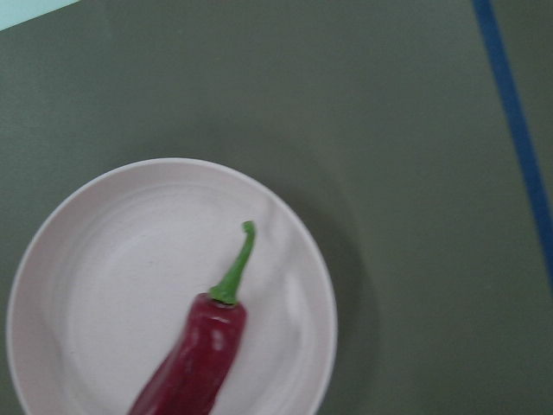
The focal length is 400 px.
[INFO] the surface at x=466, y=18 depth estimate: 24.2 centimeters
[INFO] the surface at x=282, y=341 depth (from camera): 24.4 centimeters
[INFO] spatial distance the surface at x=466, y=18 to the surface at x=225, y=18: 14.9 centimeters
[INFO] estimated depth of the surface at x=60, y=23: 27.2 centimeters
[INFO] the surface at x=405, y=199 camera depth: 24.2 centimeters
